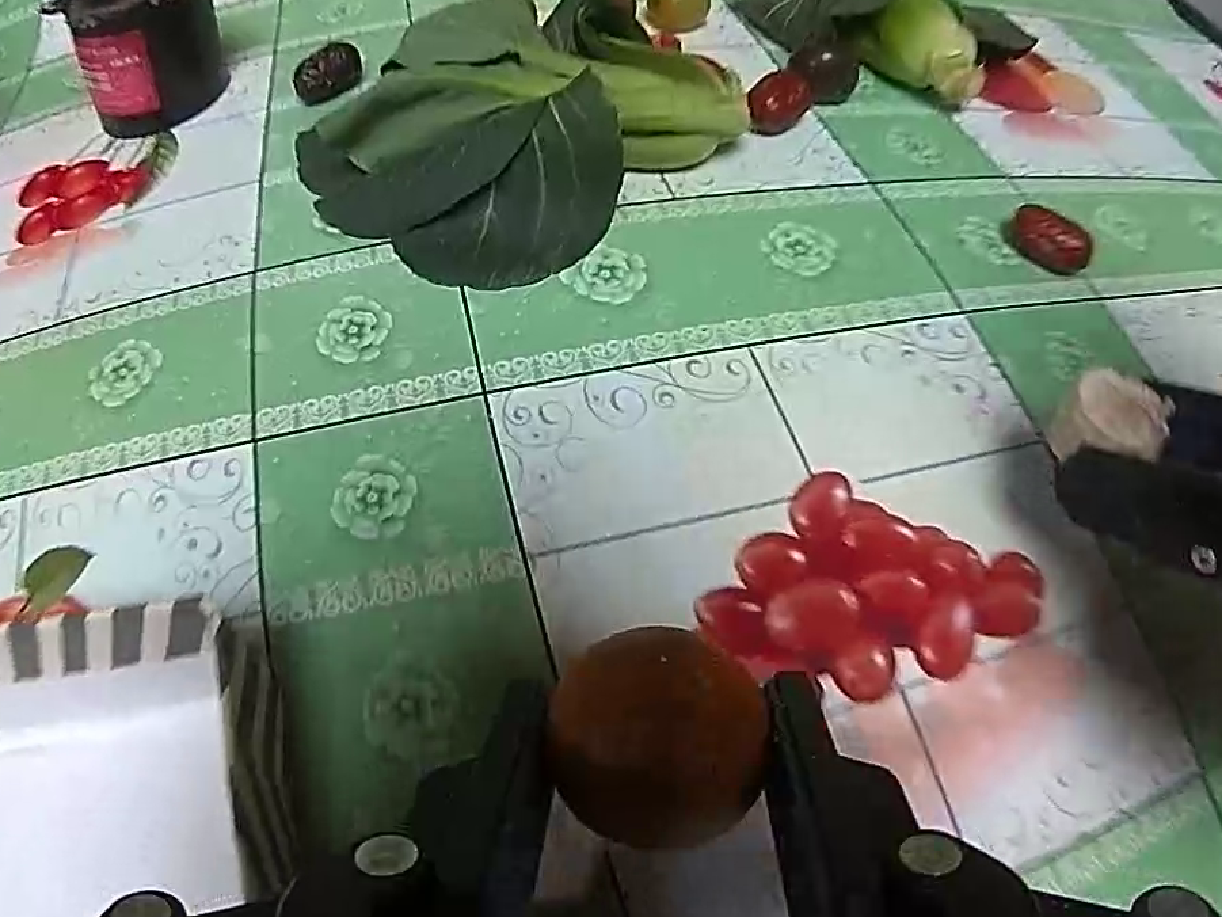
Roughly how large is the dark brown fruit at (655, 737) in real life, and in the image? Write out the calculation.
Actual size: about 2.8 cm
Edges: (548, 737), (765, 737)
Size in the image = 765 - 548 = 217 px
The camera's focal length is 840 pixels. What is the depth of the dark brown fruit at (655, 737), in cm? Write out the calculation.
Depth = focal length * actual size / size in the image = 840 * 2.8 / 217 = 10.8 cm
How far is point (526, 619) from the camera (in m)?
0.168
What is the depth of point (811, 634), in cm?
17.1
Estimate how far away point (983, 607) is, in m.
0.178
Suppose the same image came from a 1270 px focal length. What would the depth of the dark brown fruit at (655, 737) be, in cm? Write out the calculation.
Depth = focal length * actual size / size in the image = 1270 * 2.8 / 217 = 16.4 cm
